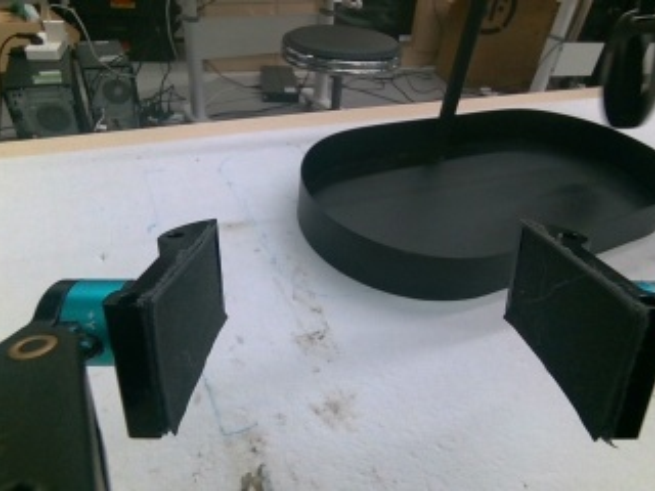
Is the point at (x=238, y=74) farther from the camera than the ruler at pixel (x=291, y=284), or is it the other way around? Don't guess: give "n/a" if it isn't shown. n/a
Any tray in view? yes
